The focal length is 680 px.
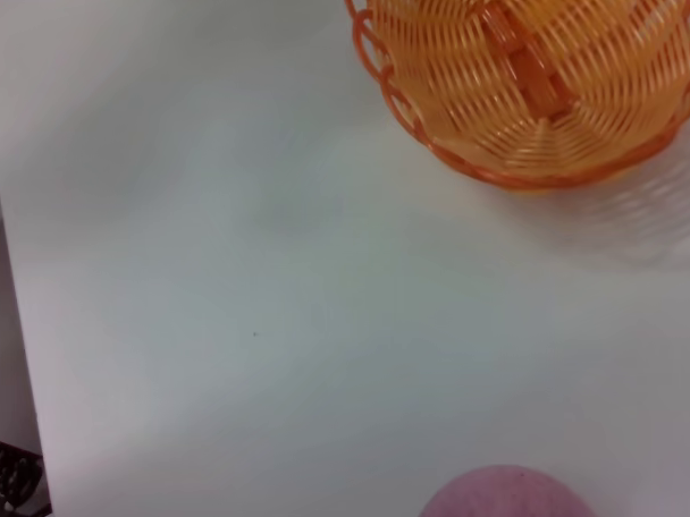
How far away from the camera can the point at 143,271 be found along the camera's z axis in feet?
1.119

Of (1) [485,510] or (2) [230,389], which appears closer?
(1) [485,510]

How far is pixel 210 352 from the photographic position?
0.306 meters

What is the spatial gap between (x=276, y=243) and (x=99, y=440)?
11.6 cm

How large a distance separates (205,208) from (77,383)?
0.336ft

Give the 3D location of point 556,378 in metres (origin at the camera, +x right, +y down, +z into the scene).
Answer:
(0.078, 0.044, 0.253)

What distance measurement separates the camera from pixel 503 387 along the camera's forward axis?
258mm

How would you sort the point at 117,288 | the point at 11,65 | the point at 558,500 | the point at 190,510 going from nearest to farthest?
1. the point at 558,500
2. the point at 190,510
3. the point at 117,288
4. the point at 11,65

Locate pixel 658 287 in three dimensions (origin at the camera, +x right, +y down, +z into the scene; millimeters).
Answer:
(117, 11, 257)

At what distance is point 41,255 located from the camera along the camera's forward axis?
0.369m

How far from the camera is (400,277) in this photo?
294mm

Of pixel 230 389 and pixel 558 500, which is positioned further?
pixel 230 389

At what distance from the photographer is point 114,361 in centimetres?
32.1

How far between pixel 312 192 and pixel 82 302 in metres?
0.127

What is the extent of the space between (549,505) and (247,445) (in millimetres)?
119

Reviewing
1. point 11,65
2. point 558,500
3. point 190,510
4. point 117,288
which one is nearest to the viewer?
point 558,500

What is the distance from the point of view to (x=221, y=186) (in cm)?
35.2

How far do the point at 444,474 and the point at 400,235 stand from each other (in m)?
0.105

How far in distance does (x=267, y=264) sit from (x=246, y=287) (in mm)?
14

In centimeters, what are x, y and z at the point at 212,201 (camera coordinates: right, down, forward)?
(-6.7, -2.9, 34.9)

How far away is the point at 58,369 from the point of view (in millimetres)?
329

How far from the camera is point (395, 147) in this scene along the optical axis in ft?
1.076

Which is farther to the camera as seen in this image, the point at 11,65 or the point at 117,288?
the point at 11,65
